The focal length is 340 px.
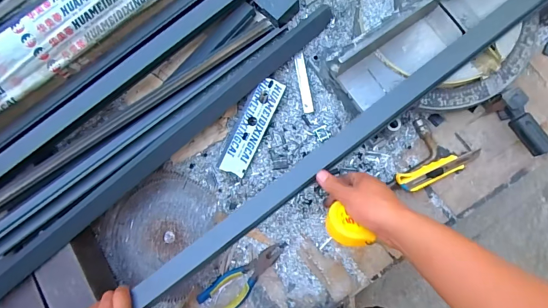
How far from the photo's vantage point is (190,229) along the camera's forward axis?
68.8 centimetres

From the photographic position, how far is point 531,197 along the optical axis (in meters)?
1.275

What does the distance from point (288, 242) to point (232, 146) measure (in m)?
0.220

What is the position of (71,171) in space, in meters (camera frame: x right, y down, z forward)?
(-0.380, 0.032, 0.627)

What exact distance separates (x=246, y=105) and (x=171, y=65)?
0.192m

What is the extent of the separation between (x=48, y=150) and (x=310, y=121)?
52.6cm

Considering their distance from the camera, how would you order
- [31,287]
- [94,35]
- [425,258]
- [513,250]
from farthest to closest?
1. [513,250]
2. [94,35]
3. [31,287]
4. [425,258]

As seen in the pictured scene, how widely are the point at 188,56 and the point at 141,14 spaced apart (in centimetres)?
12.3

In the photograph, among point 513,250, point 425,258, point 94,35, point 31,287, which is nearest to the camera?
point 425,258

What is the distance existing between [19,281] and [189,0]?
24.63 inches

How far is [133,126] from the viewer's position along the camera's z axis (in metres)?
0.650

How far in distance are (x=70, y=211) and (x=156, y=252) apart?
0.177 metres

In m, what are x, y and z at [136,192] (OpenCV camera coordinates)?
(-0.292, 0.081, 0.713)

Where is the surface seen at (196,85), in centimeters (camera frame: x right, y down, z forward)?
(-15.8, -13.9, 67.7)

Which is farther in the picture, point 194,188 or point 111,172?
point 194,188

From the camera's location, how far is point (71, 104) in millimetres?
669

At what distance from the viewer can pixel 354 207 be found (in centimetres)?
46.8

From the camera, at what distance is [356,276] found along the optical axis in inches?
24.99

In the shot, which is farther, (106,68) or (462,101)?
(106,68)

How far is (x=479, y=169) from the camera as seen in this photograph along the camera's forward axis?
0.645 metres

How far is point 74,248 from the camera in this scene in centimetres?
62.0

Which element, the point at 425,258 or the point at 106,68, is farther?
the point at 106,68

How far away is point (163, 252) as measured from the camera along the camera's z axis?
679 millimetres
